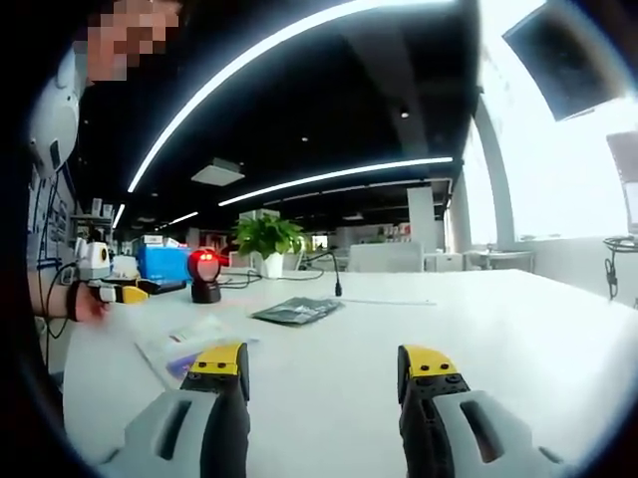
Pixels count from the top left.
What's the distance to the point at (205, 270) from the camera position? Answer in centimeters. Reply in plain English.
The camera sees the point at (205, 270) at a depth of 45.9 cm.
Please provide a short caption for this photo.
Robot gripper over a white office table
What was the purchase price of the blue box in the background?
The photo cannot show its price.
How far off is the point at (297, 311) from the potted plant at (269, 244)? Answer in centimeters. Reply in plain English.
distance from the potted plant at (269, 244) to the point at (297, 311) is roughly 60.1 cm
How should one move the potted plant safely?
Hold it by the pot and keep it upright, rather than pulling on the leaves.
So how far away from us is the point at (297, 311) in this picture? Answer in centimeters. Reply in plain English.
Relative to the camera, the point at (297, 311) sits at a depth of 39.8 cm.
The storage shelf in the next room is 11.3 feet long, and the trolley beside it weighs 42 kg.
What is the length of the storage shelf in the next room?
11.3 feet
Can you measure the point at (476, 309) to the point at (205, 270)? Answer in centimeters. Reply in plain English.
Going straight from the point at (476, 309) to the point at (205, 270) covers 61.5 cm.
